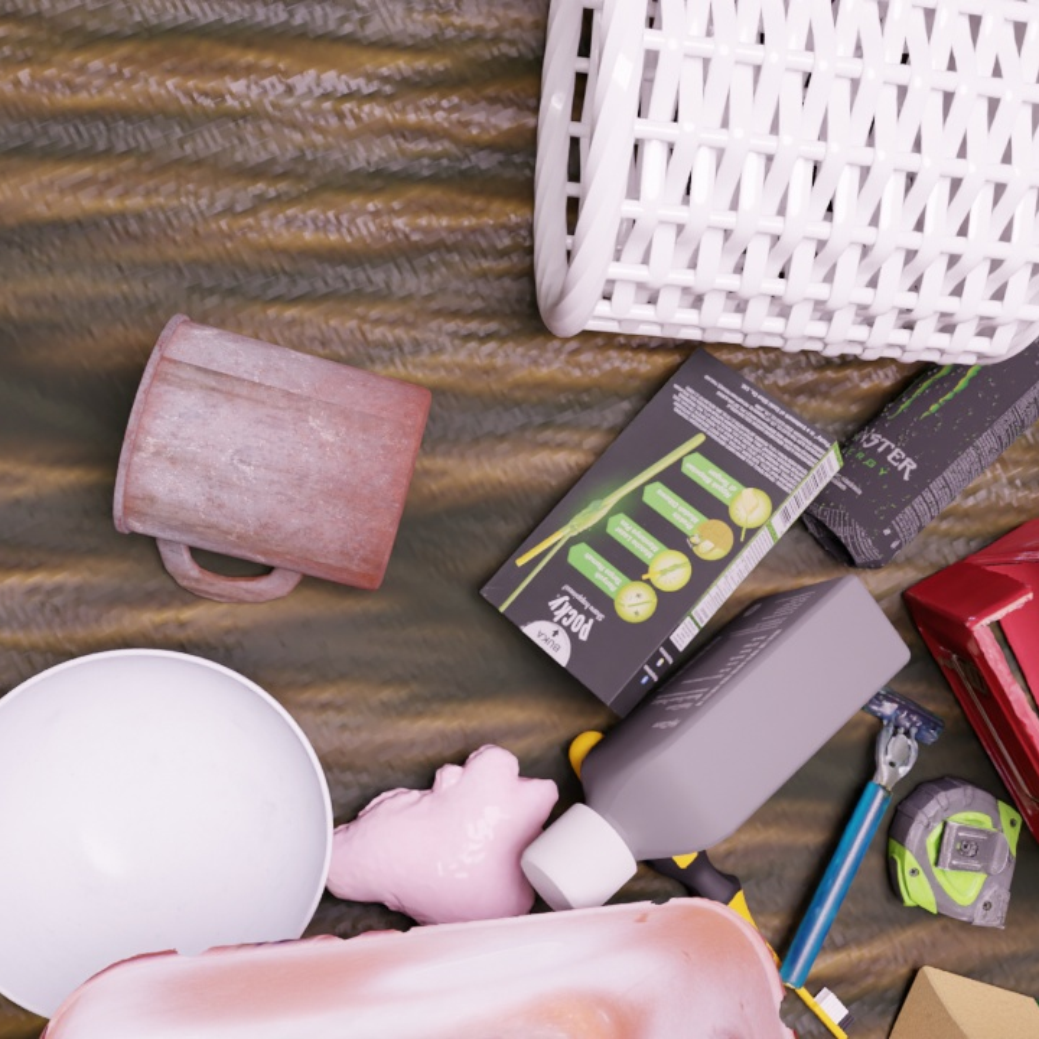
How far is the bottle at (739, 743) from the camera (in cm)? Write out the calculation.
Edge pixels: (541, 897), (874, 601)
True size ≈ 18.5 cm
Size in pixels = √((874 - 541)² + (897 - 601)²) = 446 px
Focal length ≈ 1320 px
Depth = focal length × true size / size in pixels = 1320 × 18.5 / 446 = 54.8 cm
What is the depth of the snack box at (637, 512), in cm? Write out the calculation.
Edge pixels: (780, 404), (551, 659)
True size ≈ 15.0 cm
Size in pixels = √((780 - 551)² + (659 - 404)²) = 343 px
Depth = focal length × true size / size in pixels = 1320 × 15.0 / 343 = 57.7 cm
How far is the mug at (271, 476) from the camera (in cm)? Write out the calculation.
Edge pixels: (124, 434), (401, 516)
True size ≈ 11.9 cm
Size in pixels = √((401 - 124)² + (516 - 434)²) = 289 px
Depth = focal length × true size / size in pixels = 1320 × 11.9 / 289 = 54.4 cm
